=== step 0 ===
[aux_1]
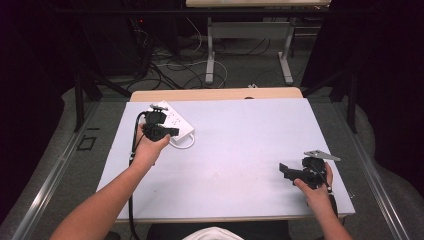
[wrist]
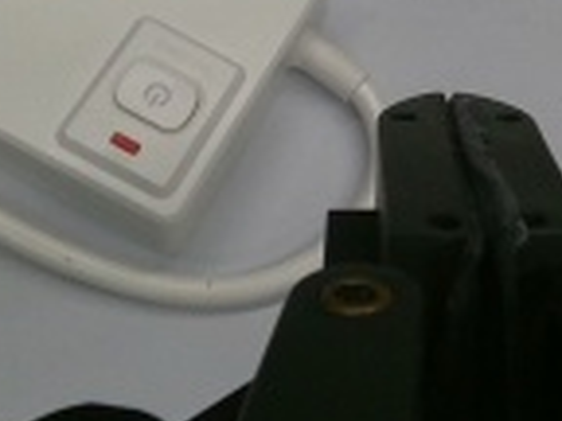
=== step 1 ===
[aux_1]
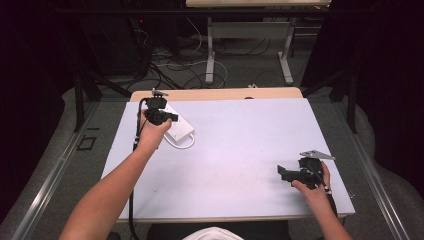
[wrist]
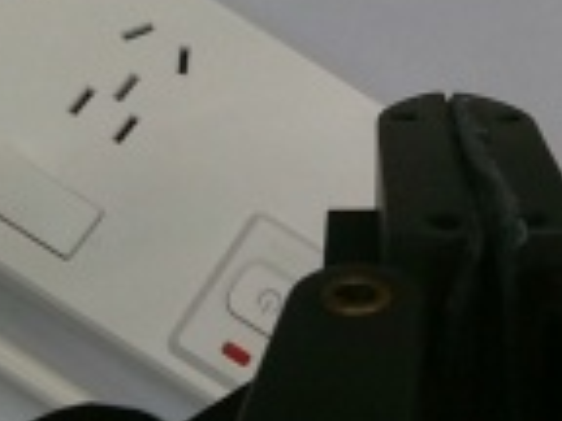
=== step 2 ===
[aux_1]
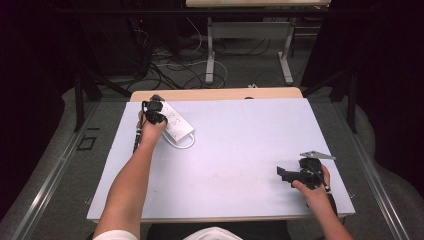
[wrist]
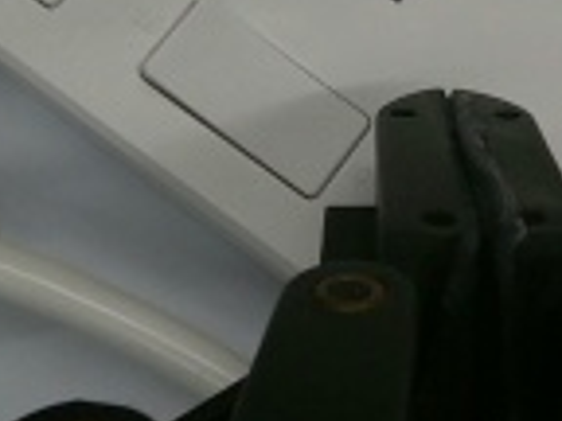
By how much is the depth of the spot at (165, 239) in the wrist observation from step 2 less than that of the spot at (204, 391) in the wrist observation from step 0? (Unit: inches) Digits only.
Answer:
2.8
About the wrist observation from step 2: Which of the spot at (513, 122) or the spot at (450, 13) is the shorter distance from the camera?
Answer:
spot at (513, 122)
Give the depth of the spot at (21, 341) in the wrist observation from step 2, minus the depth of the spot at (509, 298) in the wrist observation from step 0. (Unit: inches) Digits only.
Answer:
2.1
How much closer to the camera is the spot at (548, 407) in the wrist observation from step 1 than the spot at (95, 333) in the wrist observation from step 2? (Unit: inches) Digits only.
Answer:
1.4
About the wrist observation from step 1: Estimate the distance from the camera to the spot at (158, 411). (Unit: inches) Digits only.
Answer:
8.3
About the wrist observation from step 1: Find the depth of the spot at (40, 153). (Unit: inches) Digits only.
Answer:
8.1
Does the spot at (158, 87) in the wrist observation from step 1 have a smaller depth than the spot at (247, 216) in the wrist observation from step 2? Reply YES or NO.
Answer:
NO
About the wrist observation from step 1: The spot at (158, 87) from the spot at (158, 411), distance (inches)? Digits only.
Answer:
3.1
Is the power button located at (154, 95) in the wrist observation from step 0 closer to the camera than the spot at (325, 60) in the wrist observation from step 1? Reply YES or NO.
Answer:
YES
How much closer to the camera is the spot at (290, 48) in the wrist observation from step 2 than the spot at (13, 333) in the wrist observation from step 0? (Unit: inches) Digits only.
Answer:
3.6
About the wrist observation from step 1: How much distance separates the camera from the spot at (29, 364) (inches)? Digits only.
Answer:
7.9
